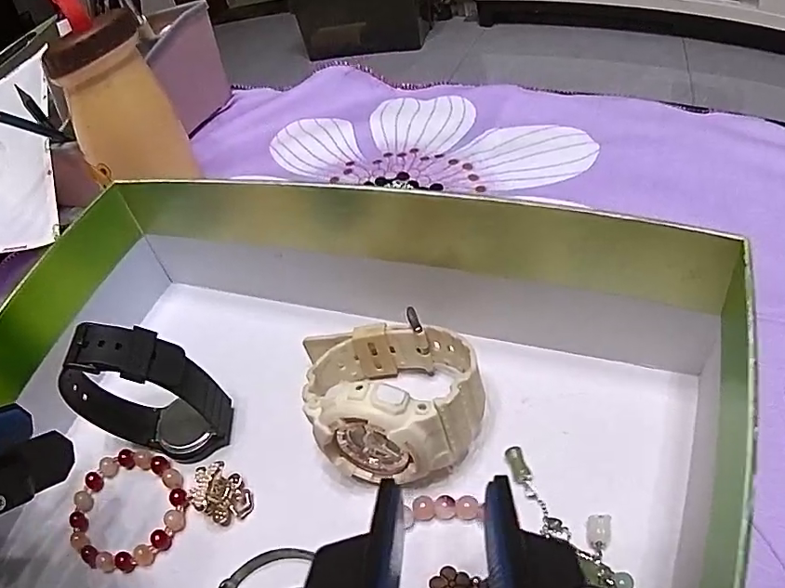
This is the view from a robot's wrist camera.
If I put my fingers on the right side of the black watch at pixel x=194, y=427, from the camera's view, are they between the black watch at pixel x=194, y=427 and the cream watch at pixel x=370, y=427?

Yes.

If the cream watch at pixel x=370, y=427 got shoved toward the black watch at pixel x=194, y=427, would it move to the right from the camera's view?

No.

